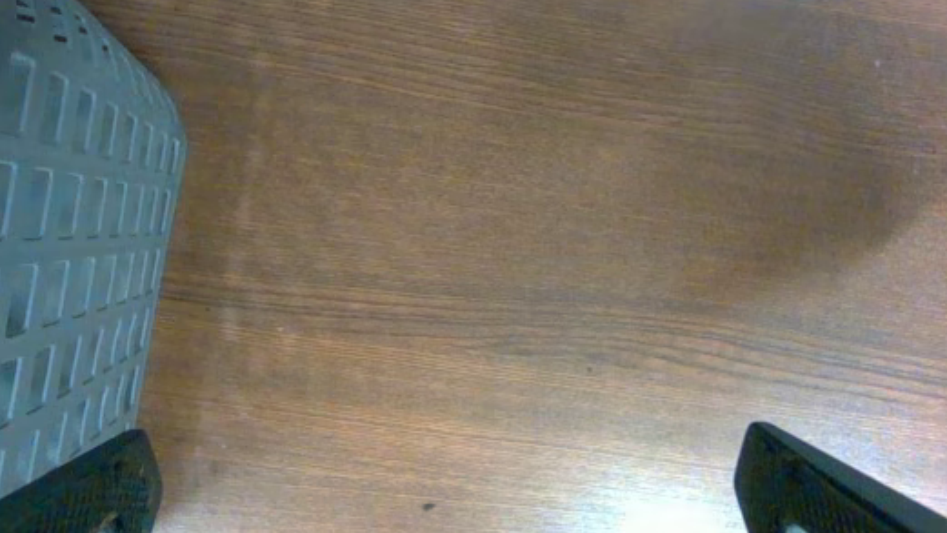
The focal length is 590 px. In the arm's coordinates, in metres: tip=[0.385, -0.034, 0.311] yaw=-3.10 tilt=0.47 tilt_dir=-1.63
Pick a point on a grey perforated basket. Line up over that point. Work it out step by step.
Grey perforated basket: at (40, 139)
Where the gripper would land: (429, 302)
Error right in the image ≈ -0.147 m
Error up in the image ≈ 0.075 m
Image right, in the arm's axes = (cos(yaw), sin(yaw)) = (cos(-3.10), sin(-3.10)) = (-0.999, -0.042)
Image up, in the arm's axes = (-sin(yaw), cos(yaw)) = (0.042, -0.999)
Move = error right × image right + error up × image up = -0.147 × (-0.999, -0.042) + 0.075 × (0.042, -0.999) = (0.150, -0.069) m
New position = tip + move = (0.385, -0.034) + (0.150, -0.069) = (0.535, -0.103) m
Distance to move = √(0.150² + (-0.069)²) = 0.165 m
Already lined up (within 0.02 m)? 0.165 ≥ 0.02, so no
